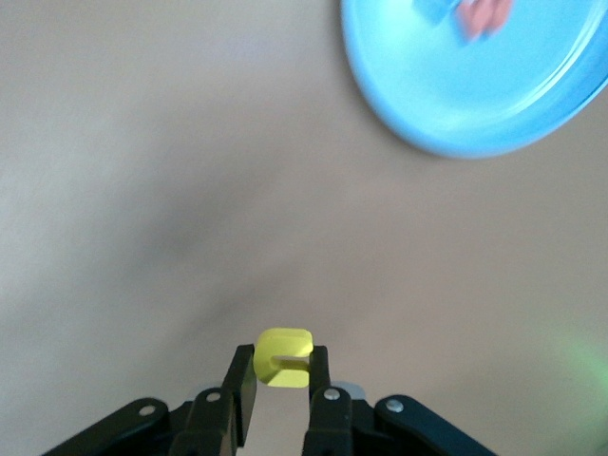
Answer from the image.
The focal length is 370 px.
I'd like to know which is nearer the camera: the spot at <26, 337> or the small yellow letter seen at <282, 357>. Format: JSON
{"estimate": "small yellow letter seen at <282, 357>"}
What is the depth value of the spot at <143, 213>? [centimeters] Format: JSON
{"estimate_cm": 28.0}
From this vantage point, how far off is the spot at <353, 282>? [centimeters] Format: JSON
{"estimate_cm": 32.9}
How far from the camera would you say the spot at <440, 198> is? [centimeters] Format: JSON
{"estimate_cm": 29.9}
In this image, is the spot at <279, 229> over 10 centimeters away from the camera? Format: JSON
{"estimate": true}
